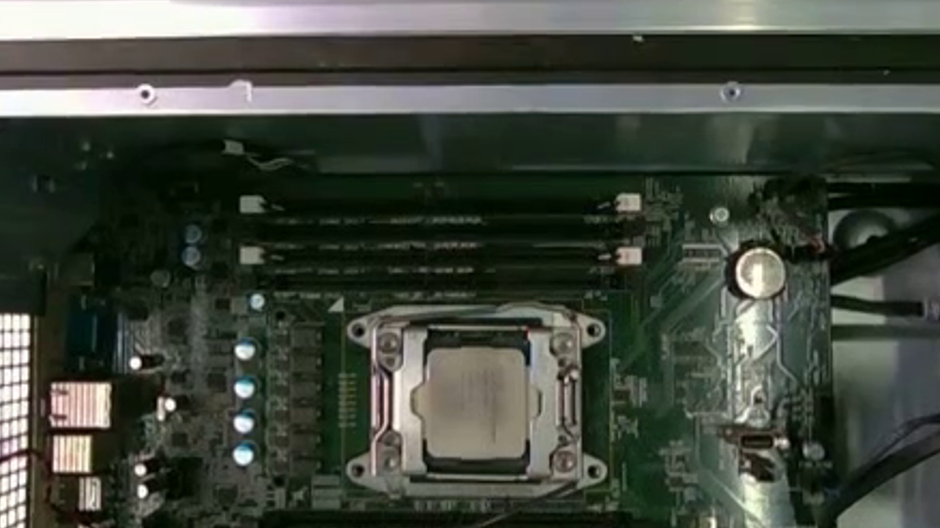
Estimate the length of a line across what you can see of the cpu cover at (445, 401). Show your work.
True size ≈ 8.3 cm
Opposite edges: (370, 401), (580, 401)
Size in pixels = 580 - 370 = 210 px
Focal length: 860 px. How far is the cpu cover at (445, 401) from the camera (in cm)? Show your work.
Distance from the camera = focal length × true size / size in pixels = 860 × 8.3 / 210 = 34.0 cm
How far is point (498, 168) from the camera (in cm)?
33.9
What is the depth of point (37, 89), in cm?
20.1
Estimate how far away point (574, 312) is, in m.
0.342
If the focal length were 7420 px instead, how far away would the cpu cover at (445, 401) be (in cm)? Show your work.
Distance from the camera = focal length × true size / size in pixels = 7420 × 8.3 / 210 = 293.3 cm
